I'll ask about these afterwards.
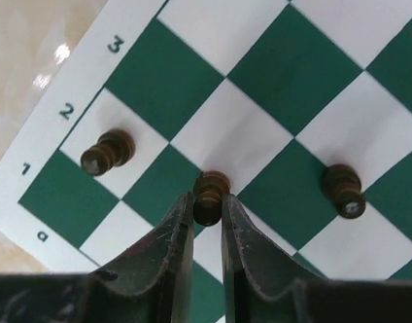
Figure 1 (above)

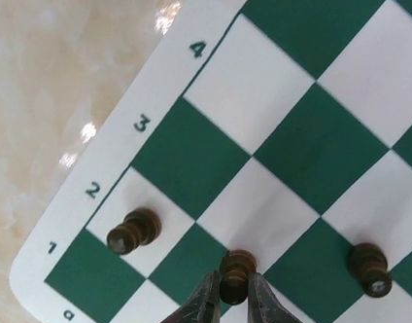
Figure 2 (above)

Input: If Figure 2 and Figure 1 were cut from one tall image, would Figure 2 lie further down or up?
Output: up
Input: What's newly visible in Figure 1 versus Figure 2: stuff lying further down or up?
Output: down
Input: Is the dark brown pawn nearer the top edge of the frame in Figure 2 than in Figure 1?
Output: no
